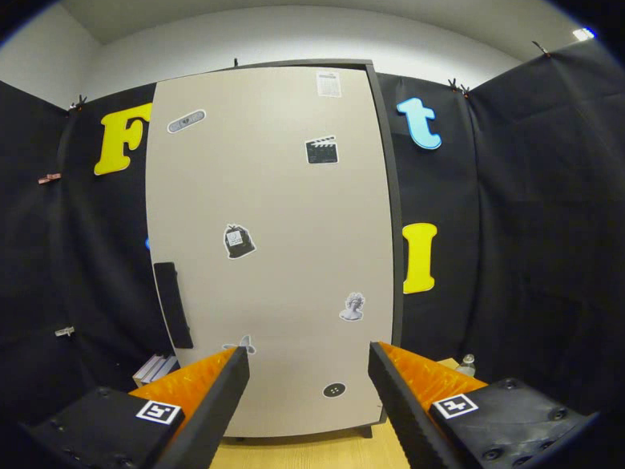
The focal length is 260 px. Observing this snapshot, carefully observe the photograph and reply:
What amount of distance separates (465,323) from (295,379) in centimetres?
91.7

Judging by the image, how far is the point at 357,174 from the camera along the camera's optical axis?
335 mm

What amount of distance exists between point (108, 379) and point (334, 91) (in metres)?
1.273

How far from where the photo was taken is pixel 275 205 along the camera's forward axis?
1.079 feet

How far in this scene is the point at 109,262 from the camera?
709 millimetres

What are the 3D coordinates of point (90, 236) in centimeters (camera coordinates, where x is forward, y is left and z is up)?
(69.5, 79.1, -0.7)

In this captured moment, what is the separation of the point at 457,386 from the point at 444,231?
929 mm

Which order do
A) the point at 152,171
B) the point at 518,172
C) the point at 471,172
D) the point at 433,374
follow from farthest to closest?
the point at 471,172 → the point at 518,172 → the point at 152,171 → the point at 433,374

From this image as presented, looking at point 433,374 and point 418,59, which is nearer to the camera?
point 433,374

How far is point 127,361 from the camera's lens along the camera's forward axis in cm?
71.1

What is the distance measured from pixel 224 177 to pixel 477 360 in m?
1.241

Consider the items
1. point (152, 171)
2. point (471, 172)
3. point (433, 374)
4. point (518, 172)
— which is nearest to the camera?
point (433, 374)

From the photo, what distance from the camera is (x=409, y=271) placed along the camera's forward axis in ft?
2.966

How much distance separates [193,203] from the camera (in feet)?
1.044

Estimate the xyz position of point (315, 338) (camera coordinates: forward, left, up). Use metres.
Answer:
(0.345, -0.005, -0.169)

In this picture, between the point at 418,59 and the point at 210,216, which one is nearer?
the point at 210,216

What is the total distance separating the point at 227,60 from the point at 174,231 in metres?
0.945

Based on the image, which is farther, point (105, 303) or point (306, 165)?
point (105, 303)

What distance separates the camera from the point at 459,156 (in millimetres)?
882

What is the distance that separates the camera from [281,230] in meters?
0.331

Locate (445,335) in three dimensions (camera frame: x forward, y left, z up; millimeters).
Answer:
(932, -566, -485)

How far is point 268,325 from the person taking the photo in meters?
0.337

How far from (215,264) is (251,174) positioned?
142 millimetres
